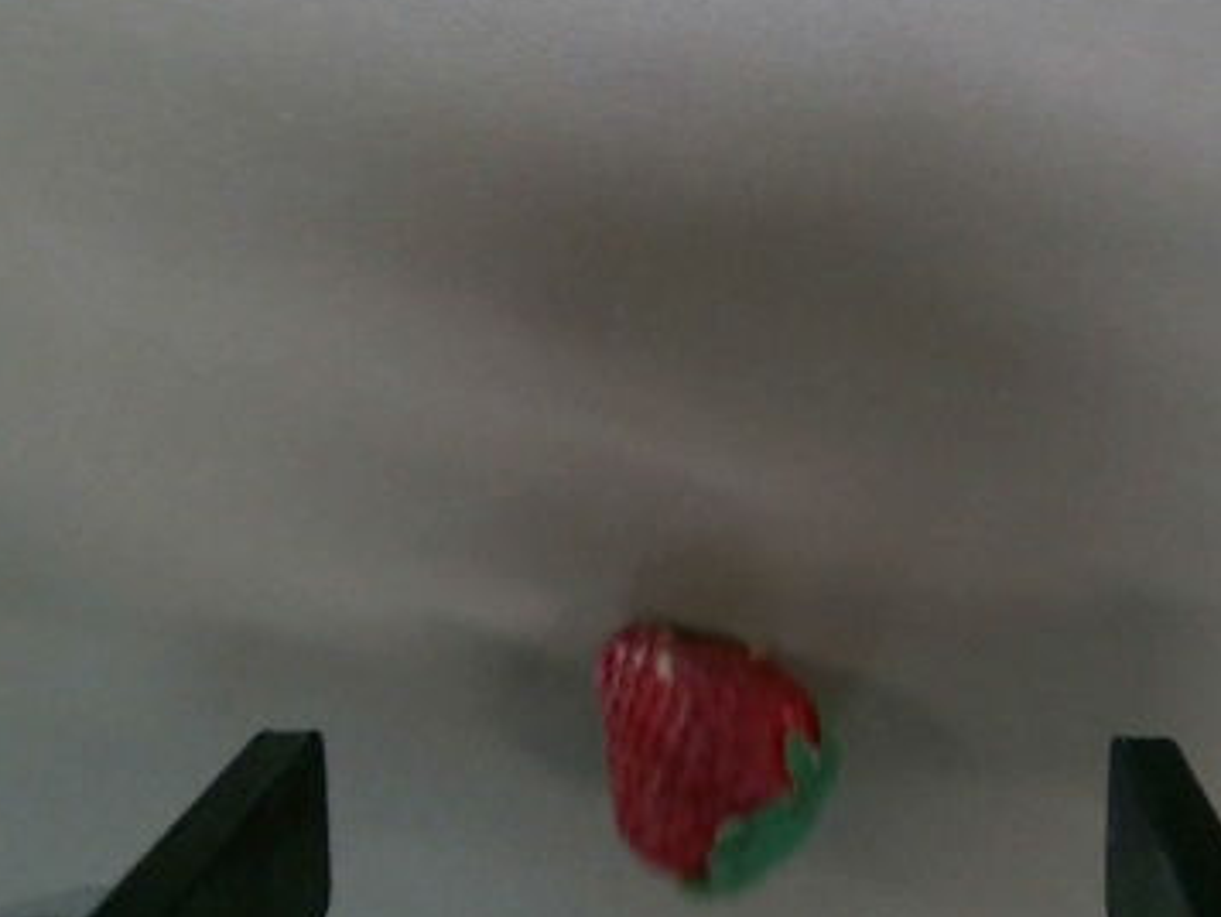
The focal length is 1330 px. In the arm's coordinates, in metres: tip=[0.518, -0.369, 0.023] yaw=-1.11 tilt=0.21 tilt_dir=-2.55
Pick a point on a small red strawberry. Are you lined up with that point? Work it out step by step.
Small red strawberry: at (719, 747)
Spot straight below the gripper: (725, 685)
Gap right in the picture ≈ -0.001 m
Gap up in the picture ≈ -0.006 m
Picture right, in the arm's axes = (cos(yaw), sin(yaw)) = (cos(-1.11), sin(-1.11)) = (0.445, -0.896)
Picture up, in the arm's axes = (-sin(yaw), cos(yaw)) = (0.896, 0.445)
Move = gap right × picture right + gap up × picture up = -0.001 × (0.445, -0.896) + (-0.006) × (0.896, 0.445) = (-0.006, -0.002) m
Goal = tip + move = (0.518, -0.369) + (-0.006, -0.002) = (0.512, -0.371) m
Distance to move = √((-0.006)² + (-0.002)²) = 0.006 m
Lined up (within 0.02 m)? 0.006 < 0.02, so yes
